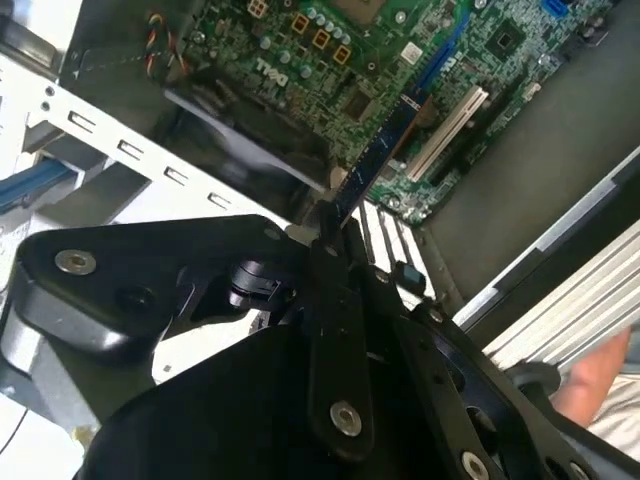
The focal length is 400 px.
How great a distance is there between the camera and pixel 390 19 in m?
0.287

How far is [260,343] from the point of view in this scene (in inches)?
3.15

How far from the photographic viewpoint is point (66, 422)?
0.207ft

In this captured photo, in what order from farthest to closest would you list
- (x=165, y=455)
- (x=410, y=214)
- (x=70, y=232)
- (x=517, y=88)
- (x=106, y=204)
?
(x=410, y=214)
(x=517, y=88)
(x=106, y=204)
(x=70, y=232)
(x=165, y=455)

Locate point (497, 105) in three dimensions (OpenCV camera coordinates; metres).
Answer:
(0.142, -0.107, 0.312)

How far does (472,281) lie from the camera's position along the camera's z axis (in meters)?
0.271

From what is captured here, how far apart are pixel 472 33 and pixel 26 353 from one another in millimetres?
326

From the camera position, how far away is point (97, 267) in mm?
73

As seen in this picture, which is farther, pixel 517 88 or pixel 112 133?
pixel 517 88

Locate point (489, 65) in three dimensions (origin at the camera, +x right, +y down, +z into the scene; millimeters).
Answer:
(131, -134, 301)

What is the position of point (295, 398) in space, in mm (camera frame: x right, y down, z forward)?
(-4, 29, 71)

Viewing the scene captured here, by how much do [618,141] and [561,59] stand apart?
0.108 meters

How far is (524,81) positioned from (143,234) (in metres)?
0.321

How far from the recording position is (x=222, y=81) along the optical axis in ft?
0.803

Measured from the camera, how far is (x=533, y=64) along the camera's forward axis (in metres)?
0.300

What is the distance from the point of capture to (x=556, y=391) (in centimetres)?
48.7

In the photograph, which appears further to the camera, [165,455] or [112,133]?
[112,133]

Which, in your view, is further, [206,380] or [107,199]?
[107,199]

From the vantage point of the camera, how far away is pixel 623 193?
0.186 meters

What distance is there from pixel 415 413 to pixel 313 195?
0.147m

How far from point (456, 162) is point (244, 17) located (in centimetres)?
20.2

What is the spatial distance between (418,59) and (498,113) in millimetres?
79

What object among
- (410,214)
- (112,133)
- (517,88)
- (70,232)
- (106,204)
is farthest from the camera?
(410,214)
